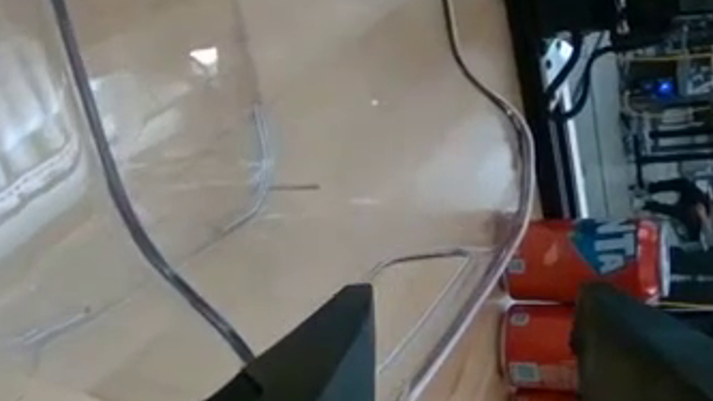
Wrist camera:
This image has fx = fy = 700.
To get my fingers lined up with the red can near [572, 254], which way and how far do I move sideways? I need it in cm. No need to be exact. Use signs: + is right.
12
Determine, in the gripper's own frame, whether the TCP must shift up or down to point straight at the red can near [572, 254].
down
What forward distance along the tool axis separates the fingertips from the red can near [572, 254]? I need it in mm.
375
